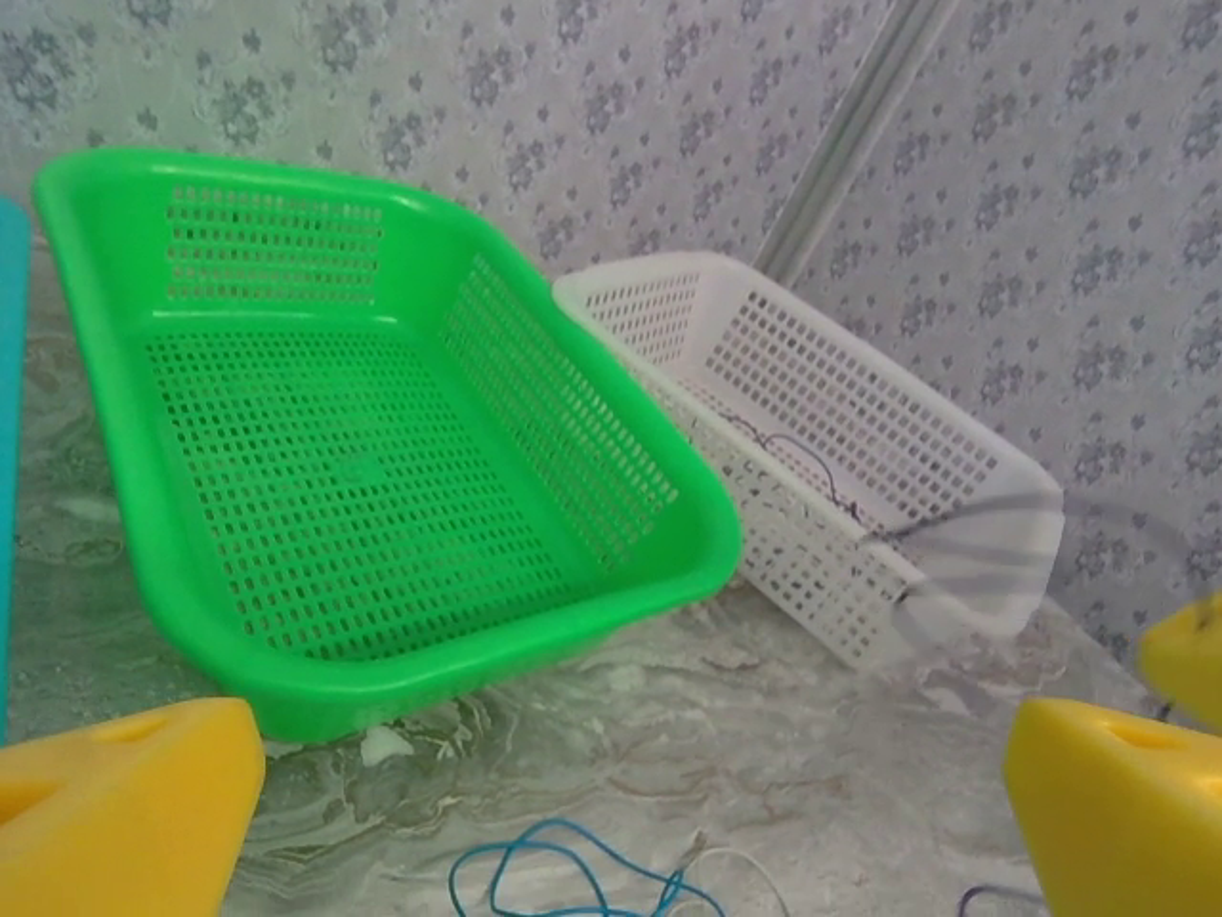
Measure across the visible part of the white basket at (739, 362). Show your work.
True size: about 33.4 cm
Edge pixels: (556, 287), (1023, 621)
Apparent size = sqrt((1023 - 556)^2 + (621 - 287)^2) = 574 px
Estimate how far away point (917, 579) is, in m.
0.39
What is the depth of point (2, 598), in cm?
20.2
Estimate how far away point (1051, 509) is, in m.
0.53
